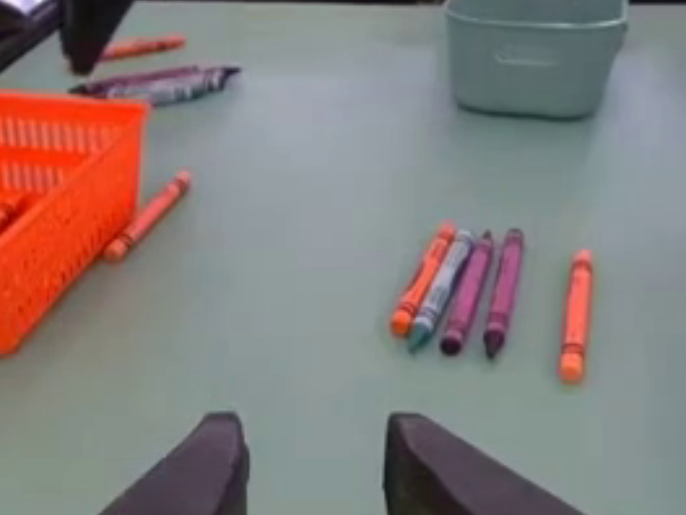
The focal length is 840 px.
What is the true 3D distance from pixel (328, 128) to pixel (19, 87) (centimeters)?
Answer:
24.1
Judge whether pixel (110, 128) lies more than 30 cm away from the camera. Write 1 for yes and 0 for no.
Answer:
1
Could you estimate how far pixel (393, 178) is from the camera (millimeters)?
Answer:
456
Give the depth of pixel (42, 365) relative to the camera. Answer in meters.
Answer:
0.326
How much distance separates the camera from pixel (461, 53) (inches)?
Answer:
20.2
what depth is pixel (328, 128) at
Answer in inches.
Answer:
20.2
